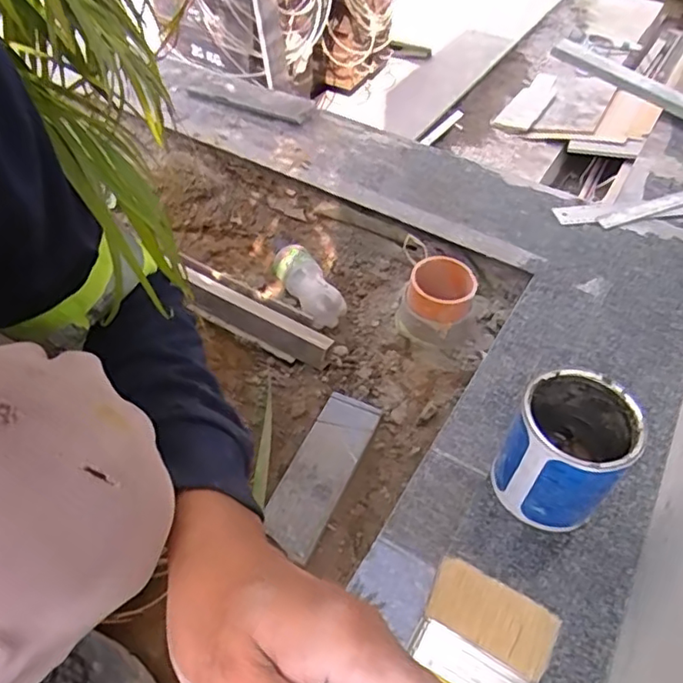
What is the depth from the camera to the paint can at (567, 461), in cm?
53.5
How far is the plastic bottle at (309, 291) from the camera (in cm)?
85.8
